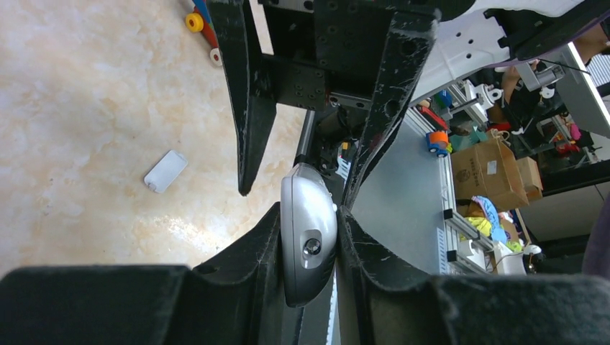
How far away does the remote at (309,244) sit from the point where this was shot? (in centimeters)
10.3 centimetres
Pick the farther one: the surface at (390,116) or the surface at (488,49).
The surface at (488,49)
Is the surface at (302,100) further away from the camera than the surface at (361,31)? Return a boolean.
True
